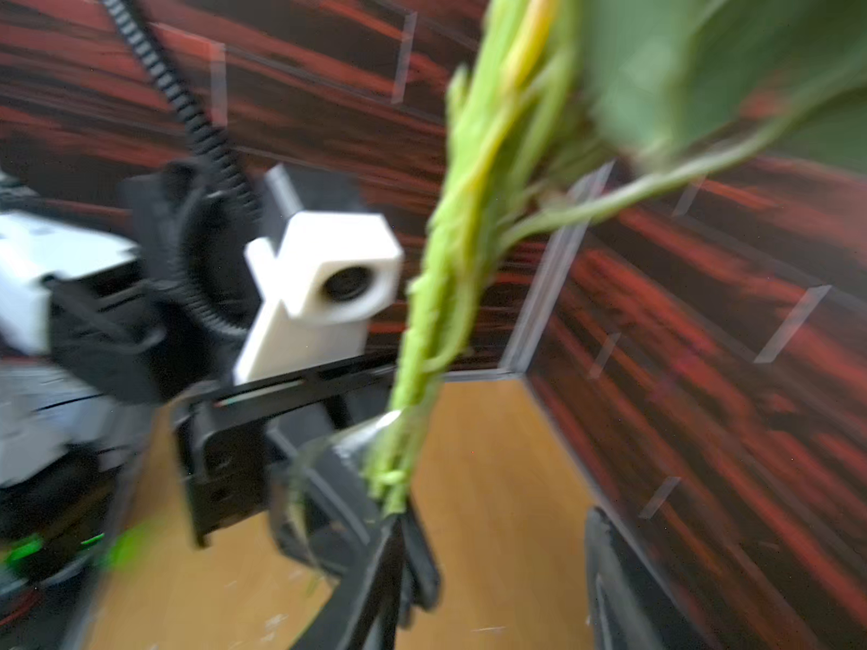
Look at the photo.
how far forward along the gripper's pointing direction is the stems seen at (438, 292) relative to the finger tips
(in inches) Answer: Approx. 0.5 in.
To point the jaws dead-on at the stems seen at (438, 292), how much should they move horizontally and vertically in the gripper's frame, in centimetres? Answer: Left 1.1 cm, up 5.7 cm.
